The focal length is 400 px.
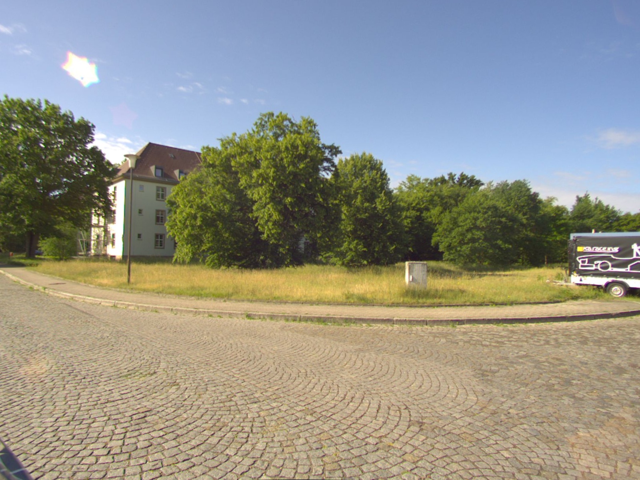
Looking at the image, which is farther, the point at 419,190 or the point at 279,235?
the point at 419,190

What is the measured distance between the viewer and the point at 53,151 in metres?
43.0

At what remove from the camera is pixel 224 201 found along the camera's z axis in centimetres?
3366

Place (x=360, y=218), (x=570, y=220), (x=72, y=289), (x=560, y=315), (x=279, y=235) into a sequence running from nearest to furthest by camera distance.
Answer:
(x=560, y=315)
(x=72, y=289)
(x=279, y=235)
(x=360, y=218)
(x=570, y=220)

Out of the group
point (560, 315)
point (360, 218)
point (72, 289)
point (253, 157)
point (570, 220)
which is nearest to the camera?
point (560, 315)

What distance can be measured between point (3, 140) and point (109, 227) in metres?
20.7

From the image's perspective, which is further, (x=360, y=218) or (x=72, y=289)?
(x=360, y=218)

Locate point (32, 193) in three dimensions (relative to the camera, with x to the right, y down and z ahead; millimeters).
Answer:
(-28061, -4406, 37668)

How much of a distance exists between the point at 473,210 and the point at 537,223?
15916 millimetres

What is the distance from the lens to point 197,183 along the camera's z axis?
27563 millimetres

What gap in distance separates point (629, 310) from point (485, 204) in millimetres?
39325

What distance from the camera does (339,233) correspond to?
2804 cm

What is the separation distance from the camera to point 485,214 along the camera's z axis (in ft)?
160

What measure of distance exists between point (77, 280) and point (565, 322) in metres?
20.6

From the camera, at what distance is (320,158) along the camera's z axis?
3082 cm

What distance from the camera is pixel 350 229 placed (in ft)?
130

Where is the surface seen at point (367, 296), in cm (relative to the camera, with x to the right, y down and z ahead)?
(145, 168, 1233)

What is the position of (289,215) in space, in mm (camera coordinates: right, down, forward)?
(-2350, -1798, 29945)

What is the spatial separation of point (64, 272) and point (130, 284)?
12.2 m

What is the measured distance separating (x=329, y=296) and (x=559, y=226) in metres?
71.3

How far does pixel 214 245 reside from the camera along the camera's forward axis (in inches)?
1223

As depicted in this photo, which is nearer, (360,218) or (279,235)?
(279,235)

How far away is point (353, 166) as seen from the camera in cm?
4260
